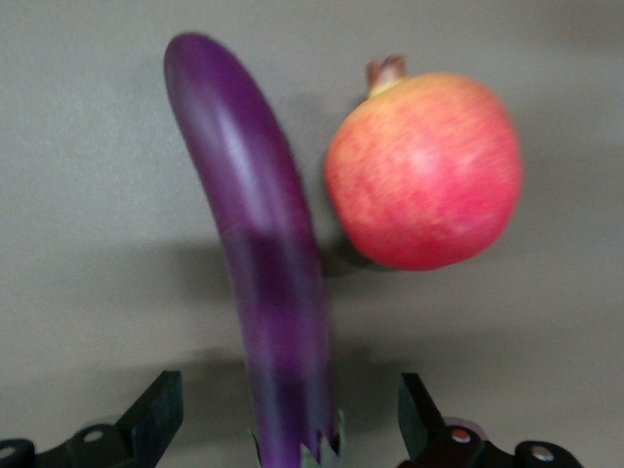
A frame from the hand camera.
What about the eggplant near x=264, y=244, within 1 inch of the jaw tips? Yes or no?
No

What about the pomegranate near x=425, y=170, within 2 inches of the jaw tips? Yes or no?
No

